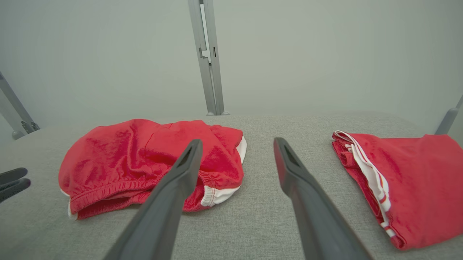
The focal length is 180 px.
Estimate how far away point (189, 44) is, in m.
0.66
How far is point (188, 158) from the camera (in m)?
0.09
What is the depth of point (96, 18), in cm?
63.9
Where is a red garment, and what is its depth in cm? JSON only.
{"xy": [118, 161], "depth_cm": 24.8}
